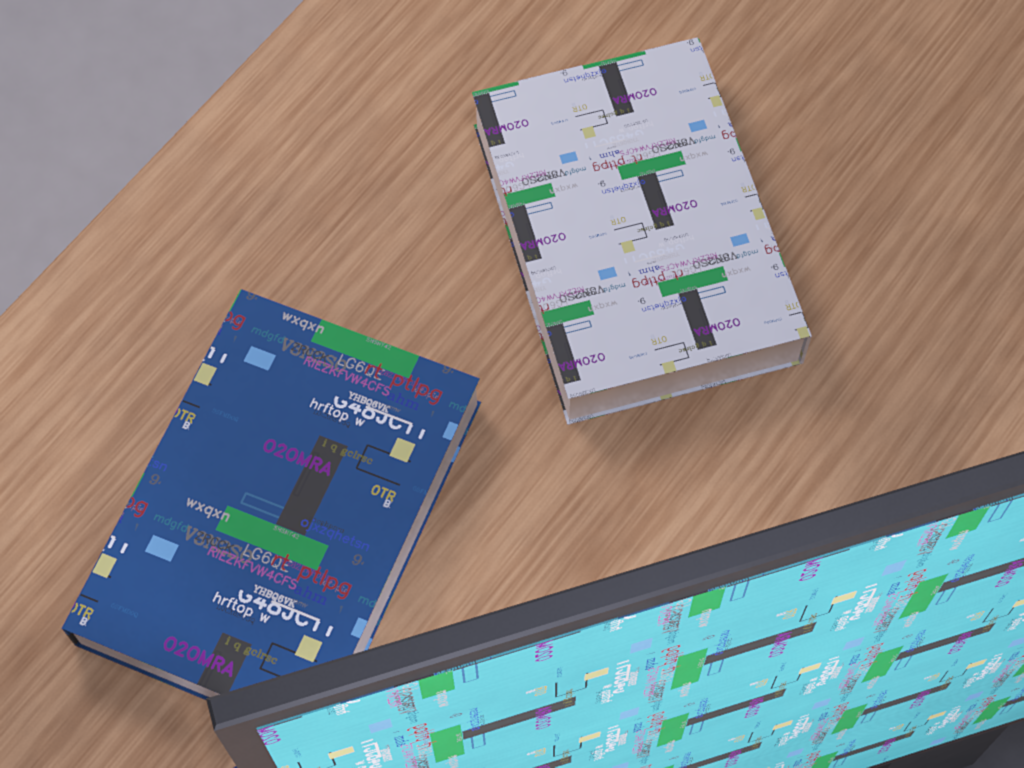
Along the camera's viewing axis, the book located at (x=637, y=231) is 99 cm out.
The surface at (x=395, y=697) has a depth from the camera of 46 cm.
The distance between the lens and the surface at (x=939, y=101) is 106 cm.
